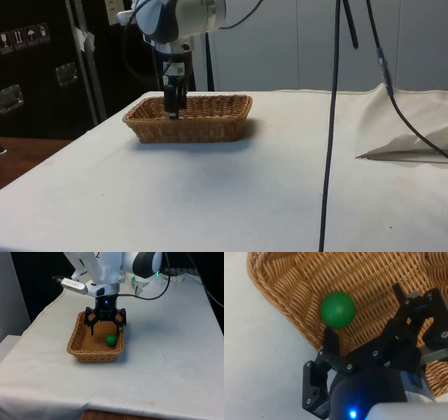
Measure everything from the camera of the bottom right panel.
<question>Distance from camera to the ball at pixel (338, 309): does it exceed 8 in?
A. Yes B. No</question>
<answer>A</answer>
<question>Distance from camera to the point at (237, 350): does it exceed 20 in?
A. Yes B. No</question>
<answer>B</answer>
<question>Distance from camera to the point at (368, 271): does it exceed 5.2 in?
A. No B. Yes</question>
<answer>B</answer>
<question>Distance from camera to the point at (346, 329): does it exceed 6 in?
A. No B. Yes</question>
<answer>B</answer>
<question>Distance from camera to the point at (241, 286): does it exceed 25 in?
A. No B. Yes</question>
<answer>A</answer>
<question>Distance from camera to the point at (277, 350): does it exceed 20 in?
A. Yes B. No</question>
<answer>B</answer>
